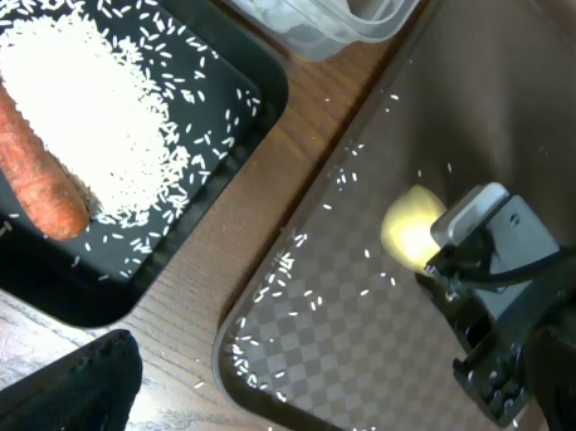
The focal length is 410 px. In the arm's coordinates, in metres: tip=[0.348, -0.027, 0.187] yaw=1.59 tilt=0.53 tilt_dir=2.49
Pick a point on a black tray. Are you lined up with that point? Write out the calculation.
Black tray: pixel (23, 261)
Going straight down, the gripper lands at: (229, 240)
Gap right in the picture ≈ -0.118 m
Gap up in the picture ≈ -0.008 m
Picture right, in the arm's axes = (cos(yaw), sin(yaw)) = (cos(1.59), sin(1.59)) = (-0.019, 1.000)
Picture up, in the arm's axes = (-sin(yaw), cos(yaw)) = (-1.000, -0.019)
Move = gap right × picture right + gap up × picture up = -0.118 × (-0.019, 1.000) + (-0.008) × (-1.000, -0.019) = (0.010, -0.118) m
Goal = tip + move = (0.348, -0.027) + (0.010, -0.118) = (0.358, -0.145) m
Length of the move = √(0.010² + (-0.118)²) = 0.118 m
Lined up (within 0.02 m)? 0.118 ≥ 0.02, so no
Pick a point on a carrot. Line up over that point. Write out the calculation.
Carrot: pixel (43, 186)
Going straight down, the gripper lands at: (229, 240)
Gap right in the picture ≈ -0.101 m
Gap up in the picture ≈ 0.037 m
Picture right, in the arm's axes = (cos(yaw), sin(yaw)) = (cos(1.59), sin(1.59)) = (-0.019, 1.000)
Picture up, in the arm's axes = (-sin(yaw), cos(yaw)) = (-1.000, -0.019)
Move = gap right × picture right + gap up × picture up = -0.101 × (-0.019, 1.000) + 0.037 × (-1.000, -0.019) = (-0.035, -0.102) m
Goal = tip + move = (0.348, -0.027) + (-0.035, -0.102) = (0.313, -0.129) m
Length of the move = √((-0.035)² + (-0.102)²) = 0.108 m
Lined up already (within 0.02 m)? 0.108 ≥ 0.02, so no
